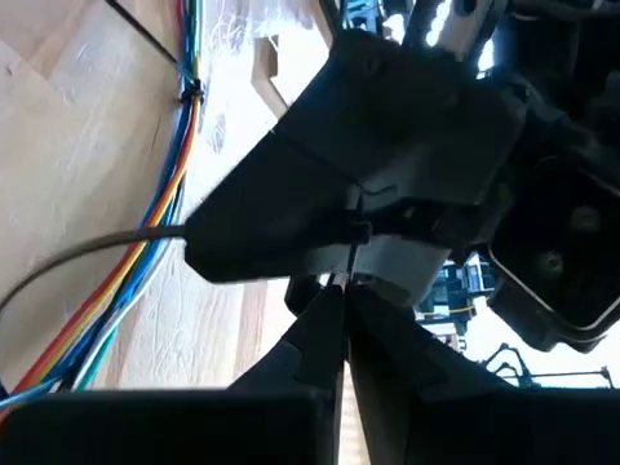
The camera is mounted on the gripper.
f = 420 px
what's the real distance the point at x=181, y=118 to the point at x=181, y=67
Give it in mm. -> 32 mm
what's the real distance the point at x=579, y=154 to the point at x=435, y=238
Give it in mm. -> 43 mm
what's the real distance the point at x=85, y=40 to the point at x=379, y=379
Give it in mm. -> 178 mm
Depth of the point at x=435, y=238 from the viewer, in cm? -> 12.6 cm
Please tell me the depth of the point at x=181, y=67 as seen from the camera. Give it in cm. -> 23.5 cm
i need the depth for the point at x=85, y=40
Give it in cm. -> 17.2 cm
